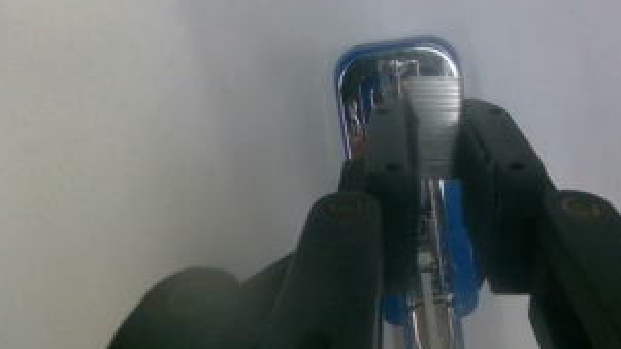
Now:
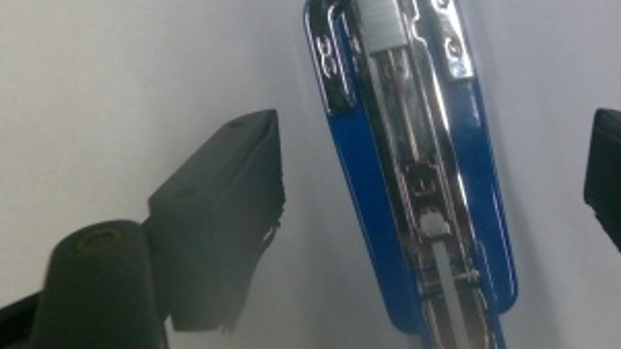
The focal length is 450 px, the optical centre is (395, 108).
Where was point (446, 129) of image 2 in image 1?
[441, 190]
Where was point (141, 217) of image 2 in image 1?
[188, 219]
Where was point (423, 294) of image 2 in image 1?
[410, 306]
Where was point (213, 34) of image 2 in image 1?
[256, 79]
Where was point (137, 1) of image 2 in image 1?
[192, 43]
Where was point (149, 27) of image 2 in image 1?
[202, 67]
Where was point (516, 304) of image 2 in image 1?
[475, 311]
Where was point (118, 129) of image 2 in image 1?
[172, 148]
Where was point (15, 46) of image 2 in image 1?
[85, 70]
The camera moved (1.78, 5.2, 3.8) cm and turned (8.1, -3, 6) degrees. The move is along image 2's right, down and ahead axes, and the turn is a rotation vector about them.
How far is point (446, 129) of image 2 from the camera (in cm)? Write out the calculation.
Match in image 1: (441, 190)
Lens distortion: small
Corrected for the turn = (441, 190) rotated by (-8.1, 3, -6) degrees = (479, 252)
Shift in y = 252 - 129 = 123 px
Pixels from centre = 252 - 108 = 144 px
Depth = (focal length * move down - pixels from centre * move ahead) / shift = (450 * 5.2 - 144 * 3.8) / 123 = (2340 - 547.2) / 123 = 1792.8 / 123 = 14.6 cm
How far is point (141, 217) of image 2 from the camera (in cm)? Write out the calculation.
Match in image 1: (188, 219)
Lens distortion: small
Corrected for the turn = (188, 219) rotated by (-8.1, 3, -6) degrees = (223, 307)
Shift in y = 307 - 217 = 90 px
Pixels from centre = 307 - 108 = 199 px
Depth = (focal length * move down - pixels from centre * move ahead) / shift = (450 * 5.2 - 199 * 3.8) / 90 = (2340 - 756.2) / 90 = 1583.8 / 90 = 17.6 cm
